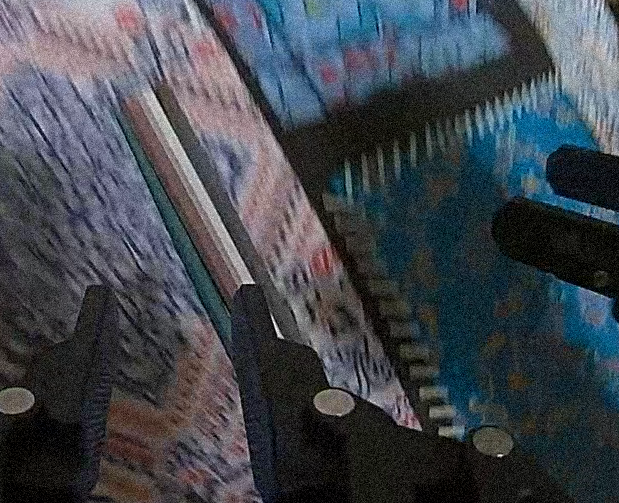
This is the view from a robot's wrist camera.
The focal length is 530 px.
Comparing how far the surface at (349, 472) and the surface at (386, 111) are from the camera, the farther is the surface at (386, 111).
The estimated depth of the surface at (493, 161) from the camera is 10.9 inches.
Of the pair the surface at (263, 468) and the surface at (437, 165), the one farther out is the surface at (437, 165).
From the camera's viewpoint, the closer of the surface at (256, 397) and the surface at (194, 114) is the surface at (256, 397).
